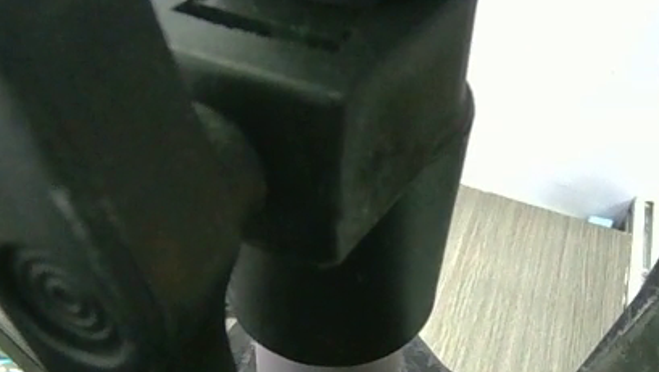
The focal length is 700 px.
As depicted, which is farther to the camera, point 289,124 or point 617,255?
point 617,255

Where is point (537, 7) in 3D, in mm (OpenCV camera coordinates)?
(185, -158, 629)

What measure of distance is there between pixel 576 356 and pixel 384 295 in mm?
528

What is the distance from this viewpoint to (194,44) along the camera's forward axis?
62mm

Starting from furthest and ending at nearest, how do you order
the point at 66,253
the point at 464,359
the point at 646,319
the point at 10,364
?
1. the point at 464,359
2. the point at 10,364
3. the point at 646,319
4. the point at 66,253

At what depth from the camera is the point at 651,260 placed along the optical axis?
0.64 meters

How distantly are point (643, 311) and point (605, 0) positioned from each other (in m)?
0.46

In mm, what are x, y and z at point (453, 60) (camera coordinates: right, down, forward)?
(12, -12, 70)

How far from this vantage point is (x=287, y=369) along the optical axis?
8.7cm

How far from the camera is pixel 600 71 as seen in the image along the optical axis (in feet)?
2.11

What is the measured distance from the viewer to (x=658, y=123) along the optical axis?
0.65m

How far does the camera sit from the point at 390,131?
0.06 m

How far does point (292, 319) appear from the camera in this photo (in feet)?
0.27

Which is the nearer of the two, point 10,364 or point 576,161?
point 10,364

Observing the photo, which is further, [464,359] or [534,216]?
[534,216]

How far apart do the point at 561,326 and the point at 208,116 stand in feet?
1.87

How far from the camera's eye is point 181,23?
0.06 metres

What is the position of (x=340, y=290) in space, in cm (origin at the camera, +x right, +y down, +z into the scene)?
(0.1, 1.2, 7.8)

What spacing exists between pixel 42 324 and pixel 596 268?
2.100ft

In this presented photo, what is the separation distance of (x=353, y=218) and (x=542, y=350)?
1.762 ft

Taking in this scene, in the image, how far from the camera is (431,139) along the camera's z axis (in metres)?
0.07

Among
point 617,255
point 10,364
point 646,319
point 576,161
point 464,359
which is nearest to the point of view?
point 646,319

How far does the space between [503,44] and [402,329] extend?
2.006 ft
